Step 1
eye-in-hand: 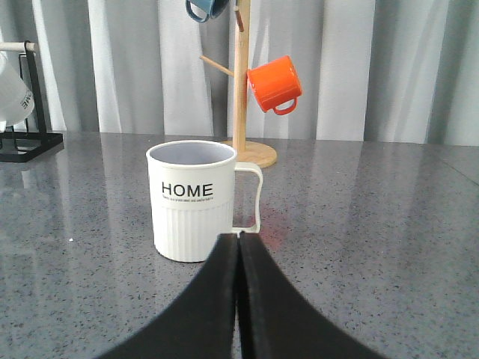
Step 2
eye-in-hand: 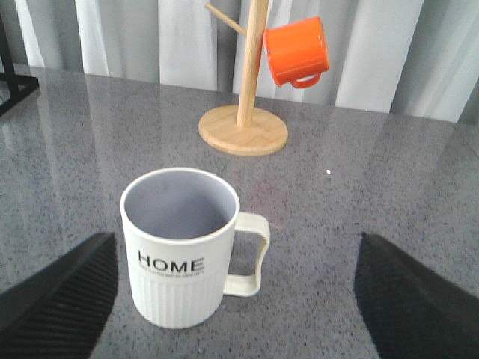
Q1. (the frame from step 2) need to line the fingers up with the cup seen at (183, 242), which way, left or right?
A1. Compared with the jaws, the cup seen at (183, 242) is off to the left.

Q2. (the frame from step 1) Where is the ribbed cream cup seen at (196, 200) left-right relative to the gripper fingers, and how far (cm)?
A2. Compared with the fingertips, the ribbed cream cup seen at (196, 200) sits off to the side by 3.9 cm to the left.

